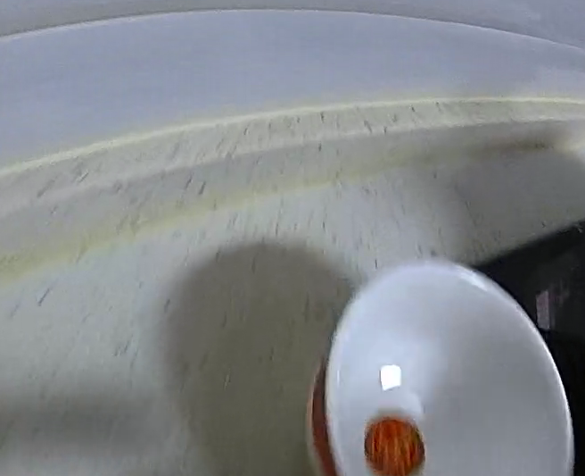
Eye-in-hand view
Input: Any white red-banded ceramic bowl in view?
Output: Yes
